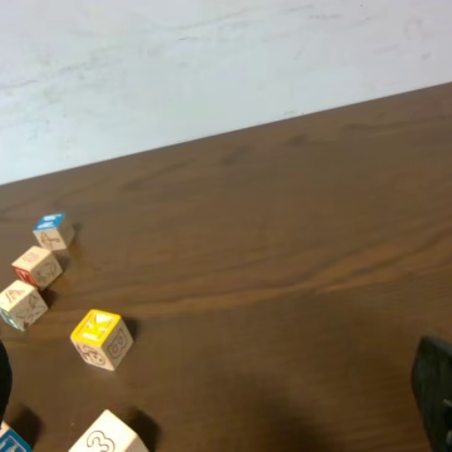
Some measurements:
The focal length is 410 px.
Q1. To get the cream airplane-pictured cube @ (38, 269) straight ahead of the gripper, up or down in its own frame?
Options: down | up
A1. down

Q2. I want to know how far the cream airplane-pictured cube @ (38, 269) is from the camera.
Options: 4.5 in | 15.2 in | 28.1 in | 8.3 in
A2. 15.2 in

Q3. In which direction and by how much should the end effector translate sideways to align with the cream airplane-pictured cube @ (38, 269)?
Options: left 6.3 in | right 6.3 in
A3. left 6.3 in

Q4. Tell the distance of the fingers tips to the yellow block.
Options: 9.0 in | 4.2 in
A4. 9.0 in

